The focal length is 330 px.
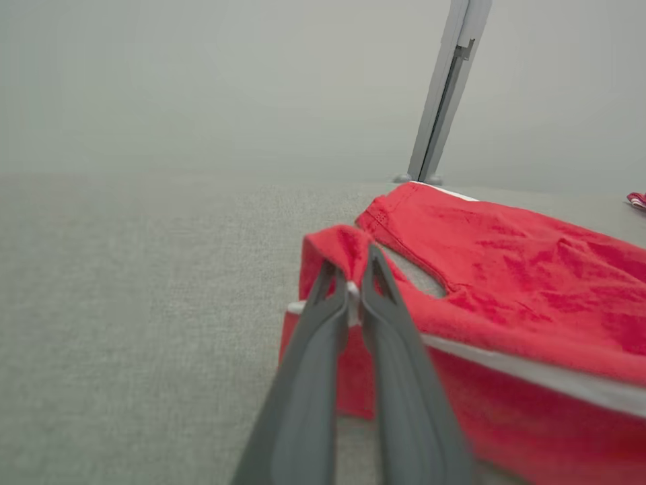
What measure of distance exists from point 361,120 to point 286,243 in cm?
42.3

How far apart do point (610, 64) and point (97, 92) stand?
92.2 centimetres

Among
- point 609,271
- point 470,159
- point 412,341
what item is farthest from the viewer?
point 470,159

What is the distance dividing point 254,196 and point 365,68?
0.363 metres

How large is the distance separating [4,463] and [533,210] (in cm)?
43.7

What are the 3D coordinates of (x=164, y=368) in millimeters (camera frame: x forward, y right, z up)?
(176, -79, -64)

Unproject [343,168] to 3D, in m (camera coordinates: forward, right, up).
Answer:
(0.662, 0.042, 0.150)

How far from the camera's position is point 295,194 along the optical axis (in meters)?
0.334

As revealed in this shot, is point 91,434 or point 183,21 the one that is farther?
point 183,21

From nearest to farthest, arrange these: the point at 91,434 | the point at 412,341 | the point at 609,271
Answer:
the point at 412,341 < the point at 91,434 < the point at 609,271

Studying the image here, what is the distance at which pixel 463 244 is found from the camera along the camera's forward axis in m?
0.263

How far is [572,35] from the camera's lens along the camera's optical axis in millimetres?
516

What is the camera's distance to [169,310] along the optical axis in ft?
0.673

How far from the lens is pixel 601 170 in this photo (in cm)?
69.4

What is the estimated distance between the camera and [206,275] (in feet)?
0.755

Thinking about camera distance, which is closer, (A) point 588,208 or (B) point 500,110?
(A) point 588,208

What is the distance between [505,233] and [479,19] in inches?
17.57

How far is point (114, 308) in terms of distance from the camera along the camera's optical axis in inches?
8.09

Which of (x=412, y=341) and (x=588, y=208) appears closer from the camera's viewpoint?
(x=412, y=341)

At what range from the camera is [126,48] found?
0.522 m

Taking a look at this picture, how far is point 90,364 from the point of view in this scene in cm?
17.7

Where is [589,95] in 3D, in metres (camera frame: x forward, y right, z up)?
(0.584, 0.533, 0.295)

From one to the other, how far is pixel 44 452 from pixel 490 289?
24.9cm
